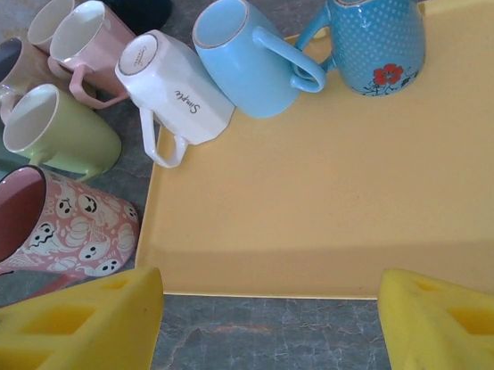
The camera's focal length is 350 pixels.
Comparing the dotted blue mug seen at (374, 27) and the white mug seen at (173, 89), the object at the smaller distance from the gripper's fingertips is the dotted blue mug.
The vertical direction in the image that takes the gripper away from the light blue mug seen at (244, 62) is down.
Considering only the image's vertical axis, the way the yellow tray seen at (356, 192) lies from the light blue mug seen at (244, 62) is down.
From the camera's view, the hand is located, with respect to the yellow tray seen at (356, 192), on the left.
